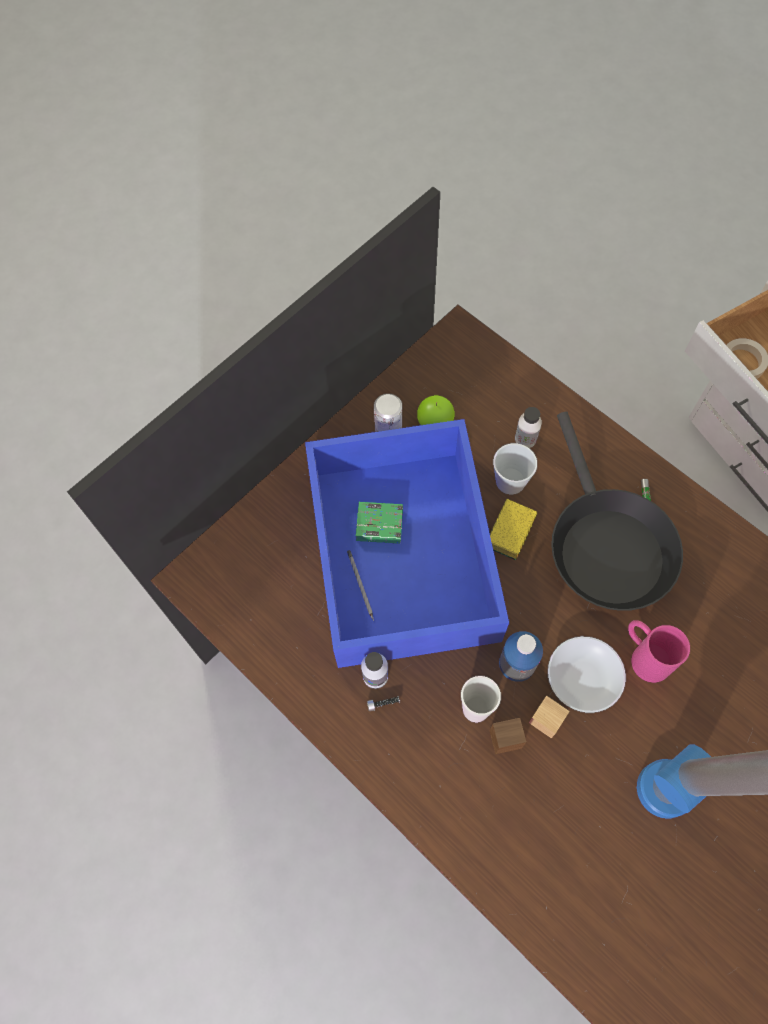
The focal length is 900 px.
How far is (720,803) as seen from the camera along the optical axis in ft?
4.967

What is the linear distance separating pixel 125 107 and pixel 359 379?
198.1cm

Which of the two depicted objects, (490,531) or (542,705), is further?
(490,531)

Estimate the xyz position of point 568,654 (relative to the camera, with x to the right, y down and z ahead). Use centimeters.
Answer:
(33.0, 25.5, 161.2)

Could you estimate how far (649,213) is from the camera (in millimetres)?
3056

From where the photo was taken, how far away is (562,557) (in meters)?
1.691

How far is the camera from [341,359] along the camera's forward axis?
1865mm

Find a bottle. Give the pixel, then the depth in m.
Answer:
[528,427], 1.725 m

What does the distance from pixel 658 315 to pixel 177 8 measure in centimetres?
223.9

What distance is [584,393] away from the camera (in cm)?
277.4

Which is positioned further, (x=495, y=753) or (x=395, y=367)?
(x=395, y=367)

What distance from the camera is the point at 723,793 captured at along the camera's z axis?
1244 mm

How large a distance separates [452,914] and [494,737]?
892mm

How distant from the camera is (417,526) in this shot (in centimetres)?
172.6

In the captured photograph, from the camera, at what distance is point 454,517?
1732 mm

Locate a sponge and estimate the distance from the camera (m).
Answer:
(512, 529), 1.689 m

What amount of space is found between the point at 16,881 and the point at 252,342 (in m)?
1.538

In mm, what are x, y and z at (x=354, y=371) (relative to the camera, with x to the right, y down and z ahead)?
(-64, -304, 1949)

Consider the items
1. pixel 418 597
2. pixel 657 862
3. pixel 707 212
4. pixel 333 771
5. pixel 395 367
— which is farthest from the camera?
pixel 707 212
